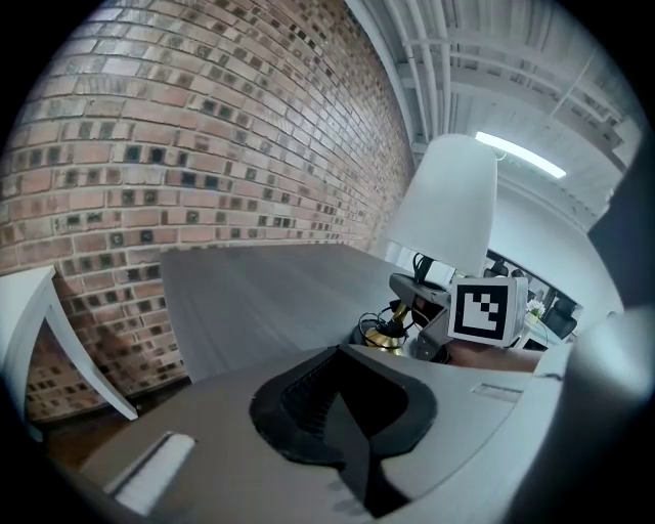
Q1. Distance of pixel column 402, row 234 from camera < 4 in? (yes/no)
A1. no

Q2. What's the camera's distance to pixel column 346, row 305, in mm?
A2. 412 mm

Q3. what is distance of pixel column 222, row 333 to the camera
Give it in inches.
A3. 8.4 in

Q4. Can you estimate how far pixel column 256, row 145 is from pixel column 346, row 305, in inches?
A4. 25.3 in

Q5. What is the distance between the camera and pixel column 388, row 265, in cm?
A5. 100.9 cm

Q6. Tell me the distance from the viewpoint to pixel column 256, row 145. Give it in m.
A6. 0.459 m

